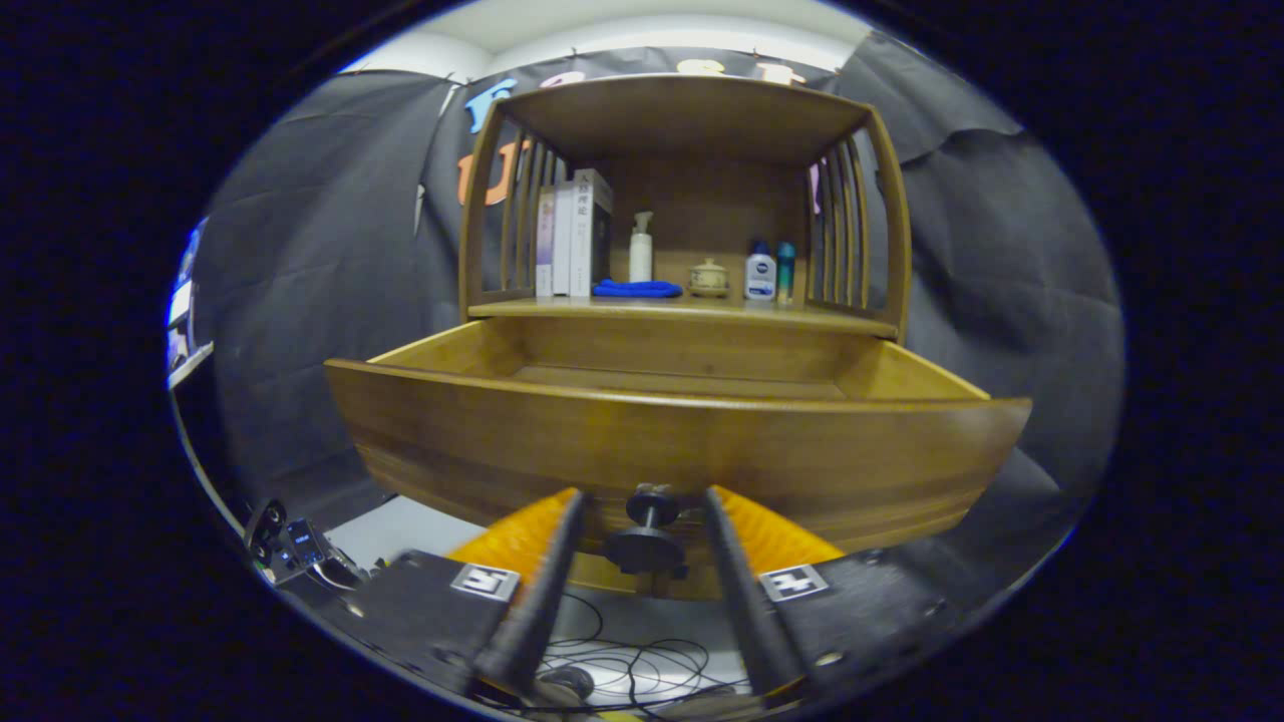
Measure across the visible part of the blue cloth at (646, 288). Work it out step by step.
True size ≈ 14.7 cm
Opposite edges: (594, 287), (681, 290)
Size in the image = √((681 - 594)² + (290 - 287)²) = 87 px
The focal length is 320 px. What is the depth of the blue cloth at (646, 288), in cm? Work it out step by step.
Depth = focal length × true size / size in the image = 320 × 14.7 / 87 = 54.1 cm
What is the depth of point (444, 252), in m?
0.92
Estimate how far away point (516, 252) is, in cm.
47.0
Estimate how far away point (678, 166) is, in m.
0.57
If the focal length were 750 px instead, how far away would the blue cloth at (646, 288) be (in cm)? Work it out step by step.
Depth = focal length × true size / size in the image = 750 × 14.7 / 87 = 126.7 cm
